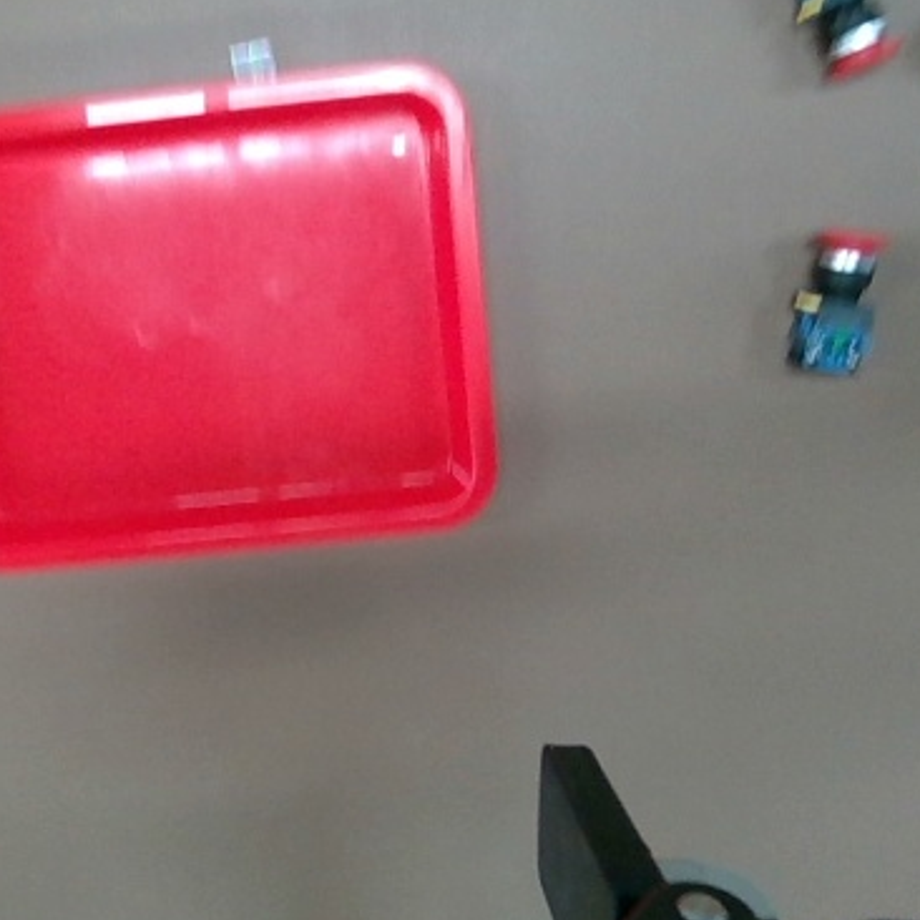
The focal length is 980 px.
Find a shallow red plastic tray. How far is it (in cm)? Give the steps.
Location: (194, 323)
Edges: (165, 91), (217, 546)
Apparent size = sqrt((217 - 165)^2 + (546 - 91)^2) = 458 px
True size: about 25.9 cm
Distance from the camera = focal length * true size / apparent size = 980 * 25.9 / 458 = 55.4 cm
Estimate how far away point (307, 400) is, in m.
0.585
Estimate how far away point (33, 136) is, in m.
0.545
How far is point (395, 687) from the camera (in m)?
0.616
